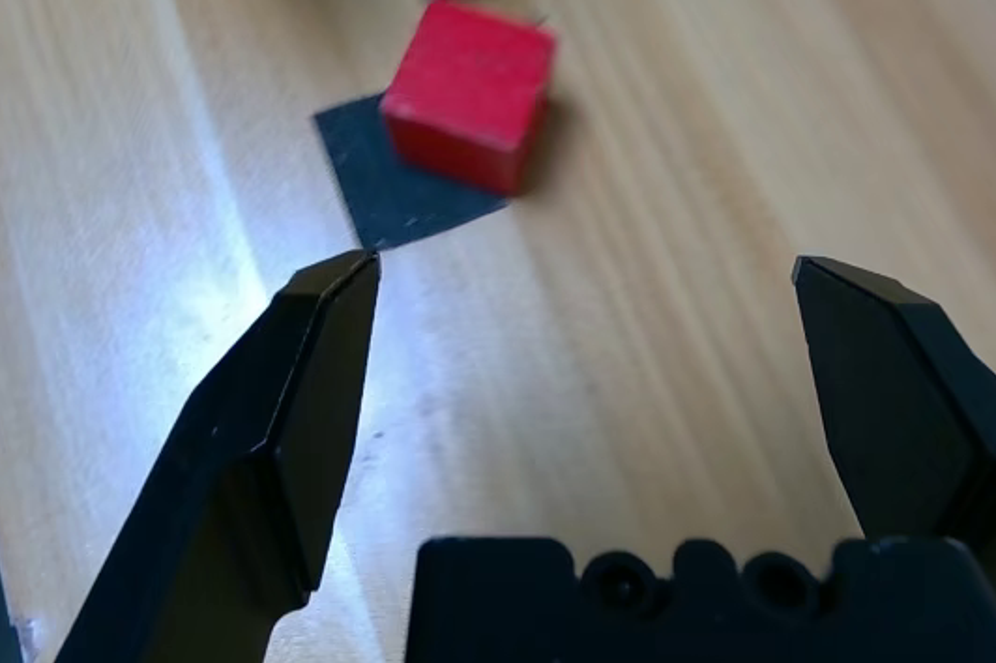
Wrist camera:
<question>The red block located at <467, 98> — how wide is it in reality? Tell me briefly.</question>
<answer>For the red block located at <467, 98>, the width is 0.041 meters.</answer>
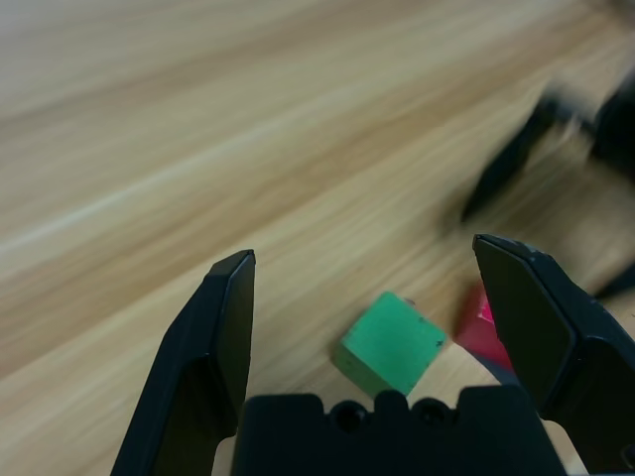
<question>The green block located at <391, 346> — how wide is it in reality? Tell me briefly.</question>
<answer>For the green block located at <391, 346>, the width is 0.039 meters.</answer>
